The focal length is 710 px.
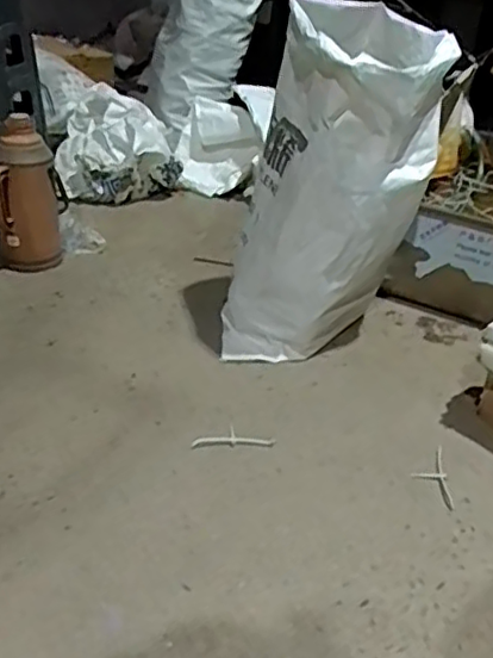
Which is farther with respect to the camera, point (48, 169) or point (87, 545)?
point (48, 169)

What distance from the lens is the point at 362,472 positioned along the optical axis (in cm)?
131.5

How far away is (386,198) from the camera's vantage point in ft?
4.637

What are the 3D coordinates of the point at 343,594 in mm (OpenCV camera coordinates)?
(143, 389, 1067)

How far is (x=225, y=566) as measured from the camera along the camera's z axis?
3.638ft

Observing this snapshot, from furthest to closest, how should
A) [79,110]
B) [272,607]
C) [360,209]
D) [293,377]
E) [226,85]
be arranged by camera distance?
1. [226,85]
2. [79,110]
3. [293,377]
4. [360,209]
5. [272,607]

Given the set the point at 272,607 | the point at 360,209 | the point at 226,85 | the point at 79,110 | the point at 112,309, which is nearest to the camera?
the point at 272,607

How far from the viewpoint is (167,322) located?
1691mm

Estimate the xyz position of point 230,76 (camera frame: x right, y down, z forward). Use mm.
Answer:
(-59, -923, 2568)

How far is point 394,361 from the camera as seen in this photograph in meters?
1.613

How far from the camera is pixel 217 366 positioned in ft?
5.120

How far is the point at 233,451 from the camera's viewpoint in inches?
52.70

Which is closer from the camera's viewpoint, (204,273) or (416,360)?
(416,360)

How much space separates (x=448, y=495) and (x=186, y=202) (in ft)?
4.646

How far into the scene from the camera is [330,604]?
3.448 ft

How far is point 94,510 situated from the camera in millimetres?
1196

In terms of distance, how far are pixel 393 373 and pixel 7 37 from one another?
1.221 m

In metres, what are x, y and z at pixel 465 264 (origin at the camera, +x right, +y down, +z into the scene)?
(0.549, -0.163, 1.764)

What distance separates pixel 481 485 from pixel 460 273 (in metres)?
0.661

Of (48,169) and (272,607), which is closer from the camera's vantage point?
(272,607)

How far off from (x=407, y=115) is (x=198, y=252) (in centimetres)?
86.3

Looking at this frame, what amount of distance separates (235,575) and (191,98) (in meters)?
1.858

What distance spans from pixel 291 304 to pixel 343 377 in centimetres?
19.8
